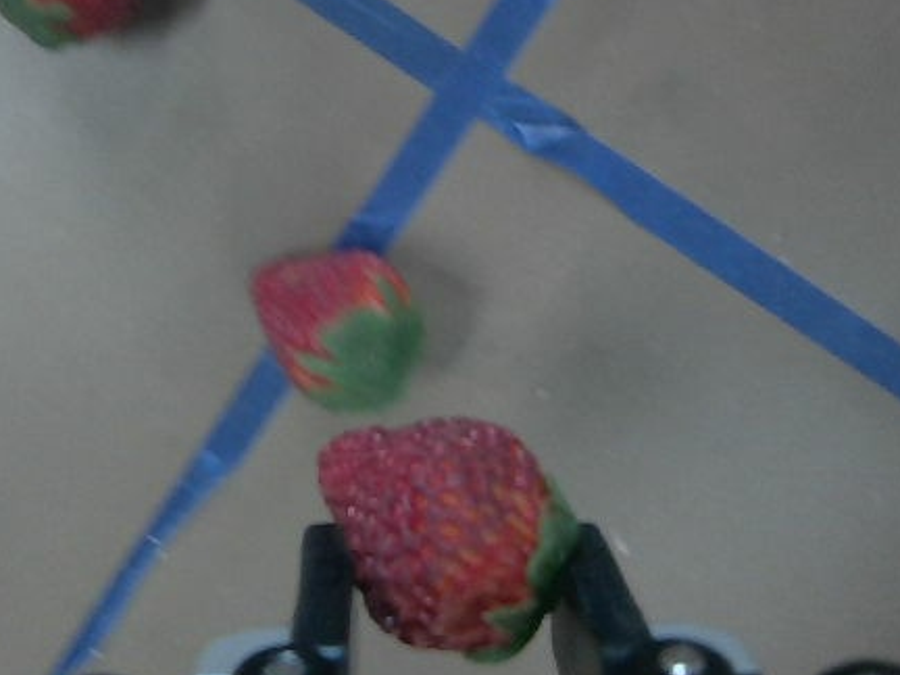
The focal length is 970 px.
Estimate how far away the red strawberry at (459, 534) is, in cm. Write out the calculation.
True size ~ 3.5 cm
Edges: (416, 423), (506, 654)
Size in the image = sqrt((506 - 416)**2 + (654 - 423)**2) = 248 px
Depth = focal length * true size / size in the image = 970 * 3.5 / 248 = 13.7 cm
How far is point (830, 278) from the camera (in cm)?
20.6
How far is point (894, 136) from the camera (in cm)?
19.7
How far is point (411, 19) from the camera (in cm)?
19.4
